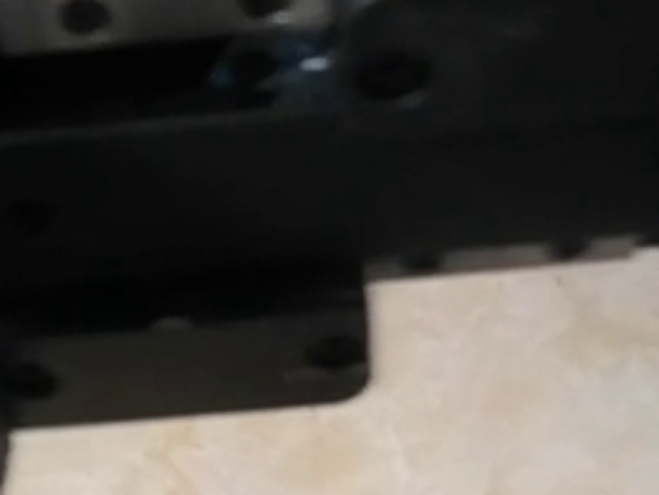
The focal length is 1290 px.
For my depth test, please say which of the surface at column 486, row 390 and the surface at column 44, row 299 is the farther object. the surface at column 486, row 390
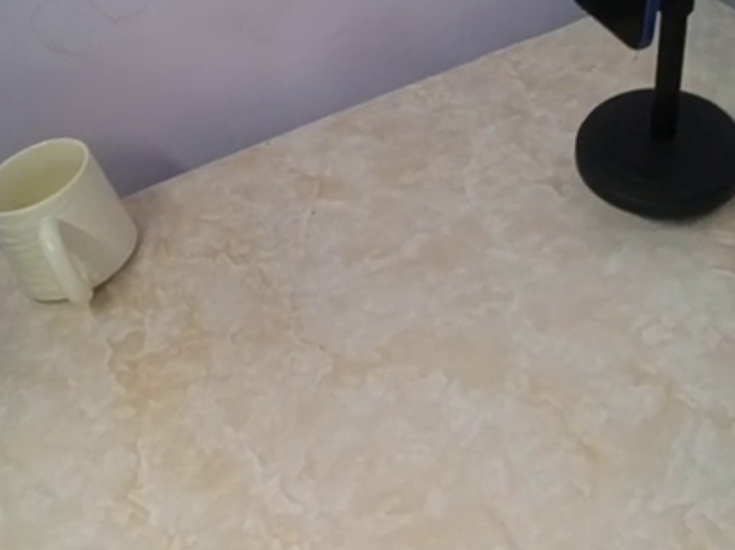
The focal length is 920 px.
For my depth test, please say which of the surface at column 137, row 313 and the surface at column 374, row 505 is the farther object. the surface at column 137, row 313
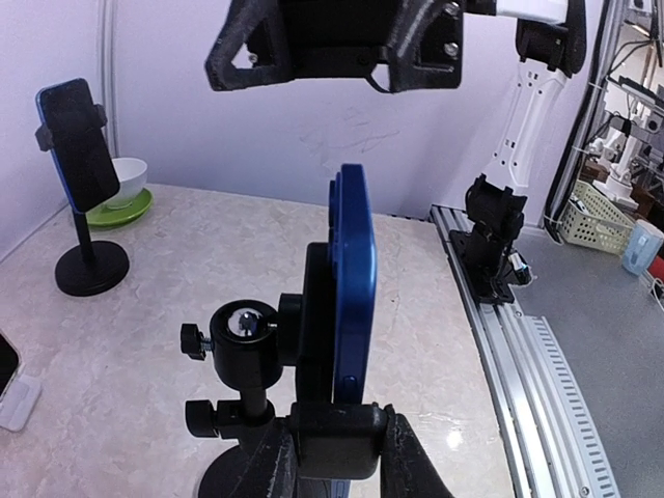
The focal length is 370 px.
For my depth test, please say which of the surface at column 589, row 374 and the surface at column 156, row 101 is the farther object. the surface at column 156, row 101
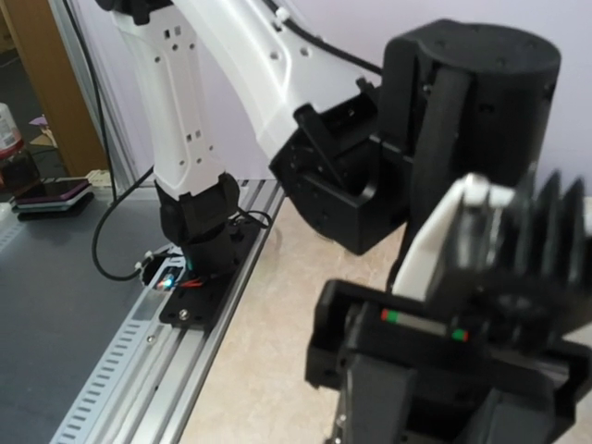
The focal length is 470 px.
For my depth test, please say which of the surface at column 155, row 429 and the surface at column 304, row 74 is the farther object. the surface at column 155, row 429
